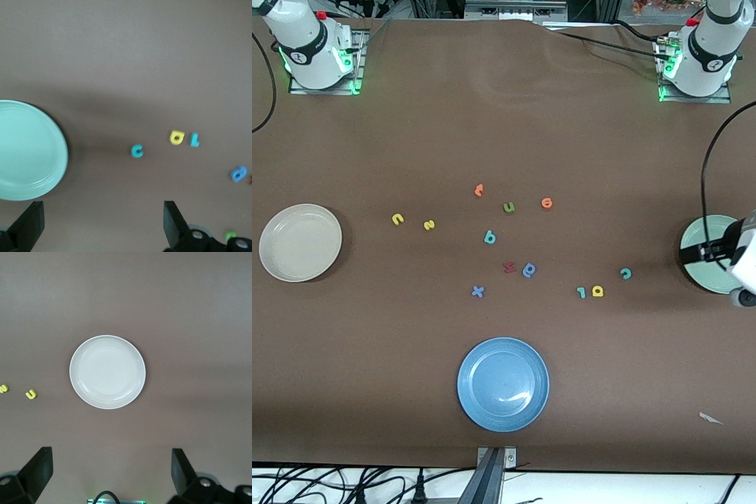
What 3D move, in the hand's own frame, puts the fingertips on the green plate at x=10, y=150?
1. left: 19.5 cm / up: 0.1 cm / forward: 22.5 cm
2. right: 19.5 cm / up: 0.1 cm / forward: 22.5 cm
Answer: 1
